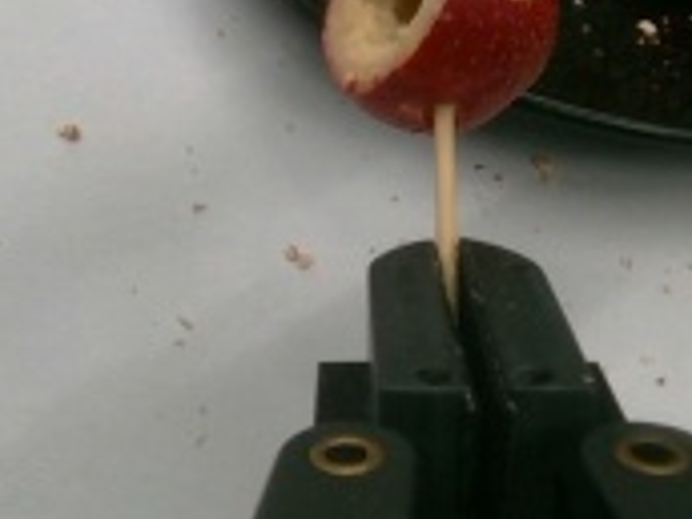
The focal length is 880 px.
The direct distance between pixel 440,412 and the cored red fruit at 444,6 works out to 1.6 in.
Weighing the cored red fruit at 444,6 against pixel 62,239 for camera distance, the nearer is the cored red fruit at 444,6.
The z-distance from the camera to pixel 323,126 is 7.3 in.
